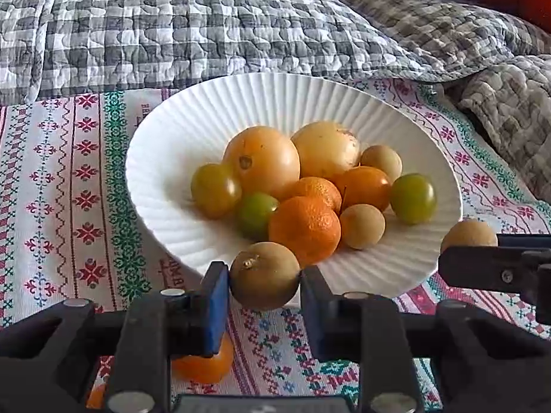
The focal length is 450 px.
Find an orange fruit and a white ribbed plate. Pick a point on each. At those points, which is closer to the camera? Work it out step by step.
Orange fruit: pixel (305, 225), depth ≈ 22.0 cm
White ribbed plate: pixel (188, 131), depth ≈ 30.4 cm
Comparison: 22.0 < 30.4
Closer: orange fruit
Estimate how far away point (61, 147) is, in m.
0.31
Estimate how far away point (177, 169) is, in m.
0.28
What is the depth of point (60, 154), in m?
0.30
